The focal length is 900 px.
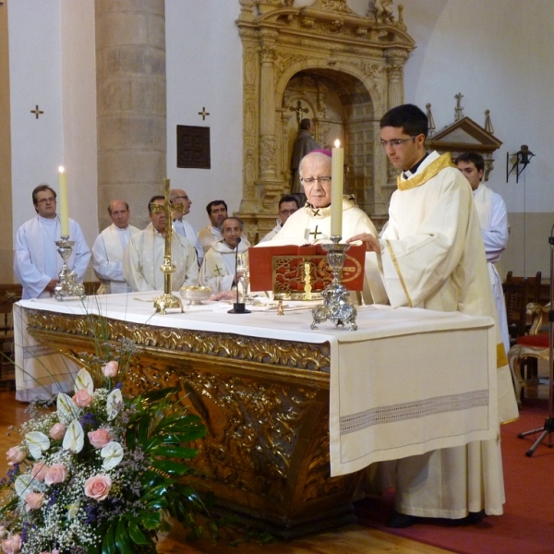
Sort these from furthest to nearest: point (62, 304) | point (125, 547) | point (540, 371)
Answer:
point (540, 371), point (62, 304), point (125, 547)

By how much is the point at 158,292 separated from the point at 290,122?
8.30m

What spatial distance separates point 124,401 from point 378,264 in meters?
1.29

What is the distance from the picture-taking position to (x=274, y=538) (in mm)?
3807

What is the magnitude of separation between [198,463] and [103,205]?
6282 millimetres

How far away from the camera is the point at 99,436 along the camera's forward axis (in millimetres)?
3049

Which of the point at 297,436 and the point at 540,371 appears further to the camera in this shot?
the point at 540,371

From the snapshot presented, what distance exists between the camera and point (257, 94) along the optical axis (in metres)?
11.8

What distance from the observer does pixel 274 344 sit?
3.22m

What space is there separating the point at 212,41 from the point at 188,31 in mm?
348

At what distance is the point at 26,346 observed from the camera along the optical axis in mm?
4859

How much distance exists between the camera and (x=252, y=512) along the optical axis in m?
3.94

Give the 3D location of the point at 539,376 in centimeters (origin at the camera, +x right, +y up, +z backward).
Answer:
(257, -97, -881)

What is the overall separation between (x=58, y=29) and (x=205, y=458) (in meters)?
7.35

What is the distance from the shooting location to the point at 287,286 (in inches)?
147

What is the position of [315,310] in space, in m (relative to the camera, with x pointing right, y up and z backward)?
(0.14, -0.12, -3.21)

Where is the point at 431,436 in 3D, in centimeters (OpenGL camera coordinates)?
(57, -59, -335)

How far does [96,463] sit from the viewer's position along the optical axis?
10.2 ft

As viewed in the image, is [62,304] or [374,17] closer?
[62,304]

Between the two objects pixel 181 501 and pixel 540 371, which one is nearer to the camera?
pixel 181 501

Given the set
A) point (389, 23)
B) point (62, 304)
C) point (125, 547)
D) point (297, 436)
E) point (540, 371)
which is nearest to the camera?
point (125, 547)

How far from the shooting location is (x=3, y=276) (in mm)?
9930

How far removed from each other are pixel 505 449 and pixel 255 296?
83.7 inches
